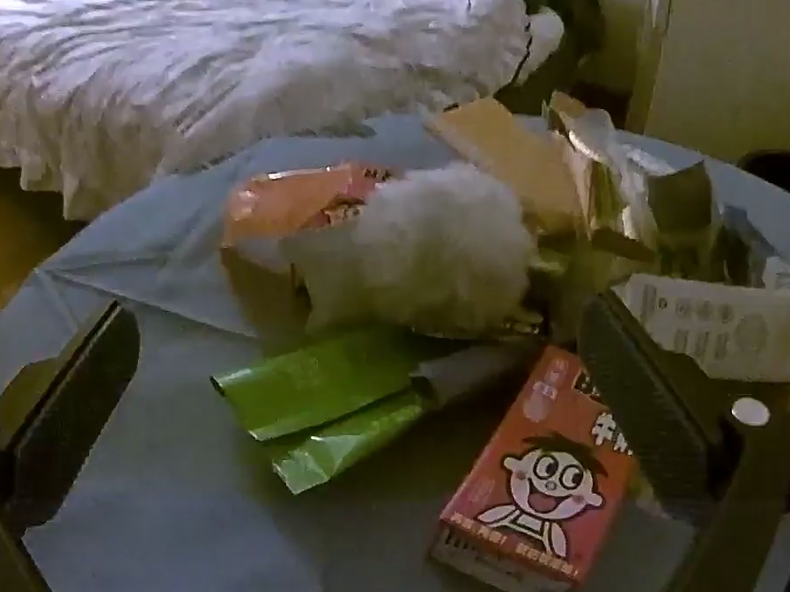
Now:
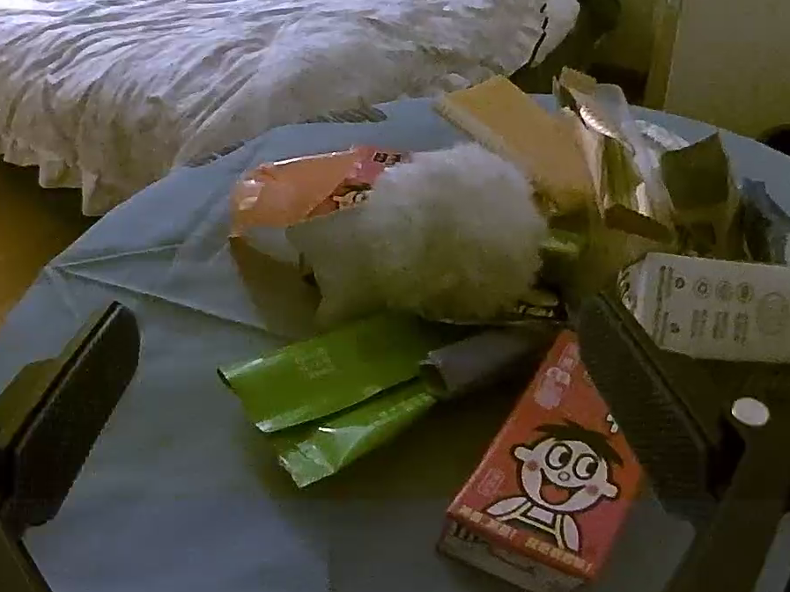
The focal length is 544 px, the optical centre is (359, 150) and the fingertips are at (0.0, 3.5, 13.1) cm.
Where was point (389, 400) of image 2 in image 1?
[380, 410]
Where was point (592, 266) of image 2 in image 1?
[578, 286]
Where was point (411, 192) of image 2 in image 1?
[404, 209]
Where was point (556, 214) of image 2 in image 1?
[543, 234]
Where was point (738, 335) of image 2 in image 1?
[719, 354]
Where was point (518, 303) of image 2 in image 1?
[505, 320]
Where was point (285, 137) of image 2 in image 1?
[274, 150]
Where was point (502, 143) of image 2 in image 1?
[491, 164]
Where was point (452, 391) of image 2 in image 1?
[442, 403]
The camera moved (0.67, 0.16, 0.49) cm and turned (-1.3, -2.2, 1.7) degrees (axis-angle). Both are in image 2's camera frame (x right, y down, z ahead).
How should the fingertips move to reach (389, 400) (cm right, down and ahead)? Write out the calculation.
Match in image 1: (380, 410)
Lens distortion: noticeable, but triangulation still works here
Without the rotation = (380, 410) rotated by (1.3, 2.2, -1.7) degrees = (408, 395)
Disparity in x = 408 - 389 = 19 px
Pixels from centre = 408 - 359 = 49 px
Depth = (focal length * move right - pixels from centre * move ahead) / disparity = (544 * 0.67 - 49 * 0.49) / 19 = (364.48 - 24.01) / 19 = 340.47 / 19 = 17.9 cm
Right of the camera: about 1.0 cm
Down from the camera: about 8.9 cm
Offset = (right, down, depth) - fingertips = (1.0, 8.9, 17.9) - (0.0, 3.5, 13.1) = (1.0, 5.4, 4.8) cm
Between the fingers? no
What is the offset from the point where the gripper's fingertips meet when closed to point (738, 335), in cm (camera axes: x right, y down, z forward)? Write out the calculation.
Match in image 1: (719, 354)
Lens distortion: too large to triangulate
Estimated depth: about 15.5 cm
Right of the camera: about 13.9 cm
Down from the camera: about 6.8 cm
Offset = (right, down, depth) - fingertips = (13.9, 6.8, 15.5) - (0.0, 3.5, 13.1) = (13.9, 3.3, 2.4) cm
Between the fingers? no
